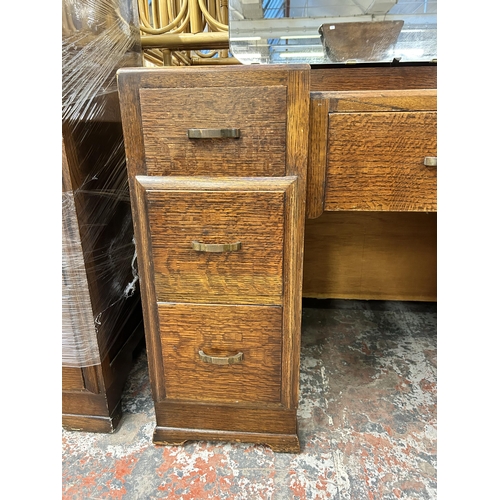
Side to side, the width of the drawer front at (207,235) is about 257 millimeters.
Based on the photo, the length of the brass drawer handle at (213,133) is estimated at 88 millimeters.
